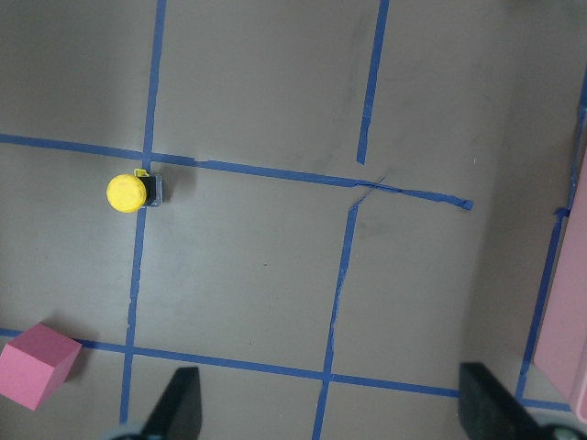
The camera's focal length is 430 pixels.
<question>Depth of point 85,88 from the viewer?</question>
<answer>47.9 cm</answer>
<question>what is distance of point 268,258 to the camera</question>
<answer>50.0 cm</answer>
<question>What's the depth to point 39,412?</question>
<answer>52.8 cm</answer>
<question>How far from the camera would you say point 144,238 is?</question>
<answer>49.9 cm</answer>
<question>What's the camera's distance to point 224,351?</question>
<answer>51.4 cm</answer>
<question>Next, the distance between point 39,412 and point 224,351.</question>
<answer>24.7 cm</answer>
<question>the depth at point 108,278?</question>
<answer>50.6 cm</answer>
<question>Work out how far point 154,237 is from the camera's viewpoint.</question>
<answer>49.9 cm</answer>
